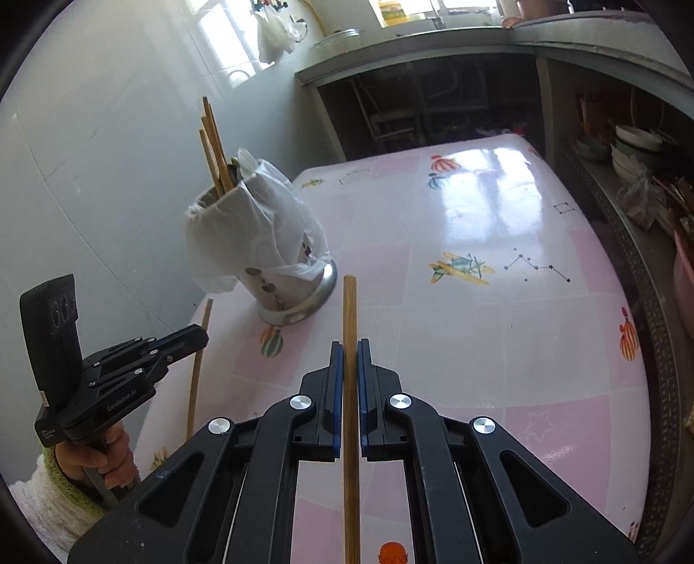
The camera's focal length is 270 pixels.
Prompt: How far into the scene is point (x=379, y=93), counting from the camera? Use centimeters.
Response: 130.6

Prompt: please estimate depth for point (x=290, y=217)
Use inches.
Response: 9.5

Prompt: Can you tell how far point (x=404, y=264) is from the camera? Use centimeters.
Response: 30.6

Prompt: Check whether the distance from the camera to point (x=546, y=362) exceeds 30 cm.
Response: No.

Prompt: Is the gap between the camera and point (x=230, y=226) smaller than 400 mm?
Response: Yes.

